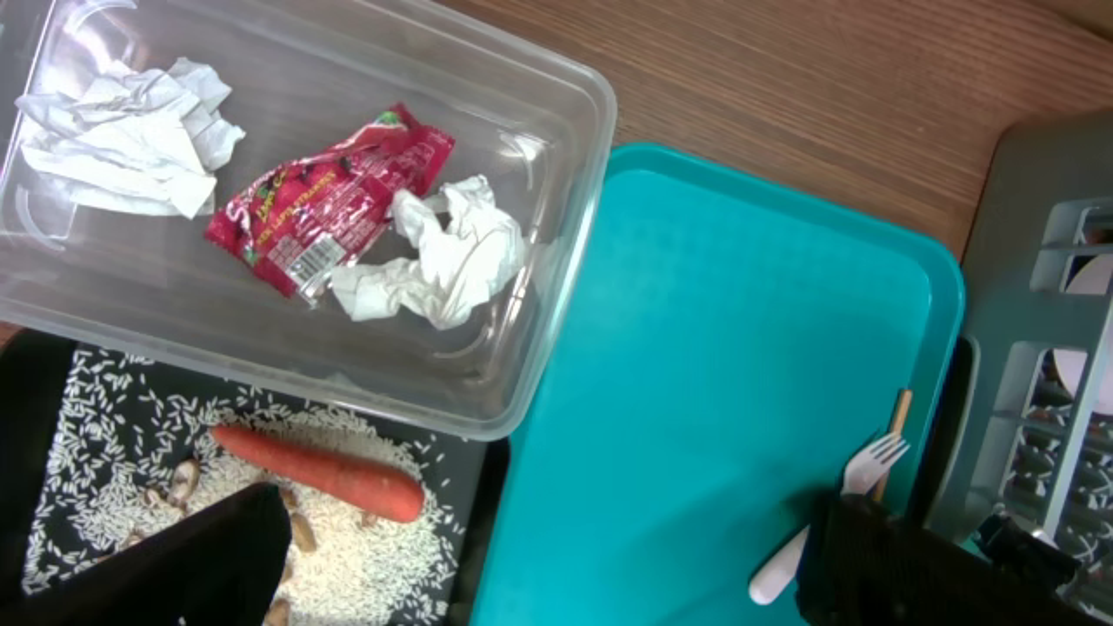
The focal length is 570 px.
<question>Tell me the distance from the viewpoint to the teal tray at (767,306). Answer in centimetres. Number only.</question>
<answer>40.1</answer>
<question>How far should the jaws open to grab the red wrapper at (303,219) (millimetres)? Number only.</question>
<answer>59</answer>
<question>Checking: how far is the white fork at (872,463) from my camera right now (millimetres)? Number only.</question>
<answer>418</answer>
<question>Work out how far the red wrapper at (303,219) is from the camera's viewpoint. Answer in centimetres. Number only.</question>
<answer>32.2</answer>
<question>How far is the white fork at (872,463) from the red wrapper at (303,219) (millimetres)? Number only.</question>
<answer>425</answer>
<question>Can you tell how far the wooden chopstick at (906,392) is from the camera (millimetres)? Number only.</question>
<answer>421</answer>
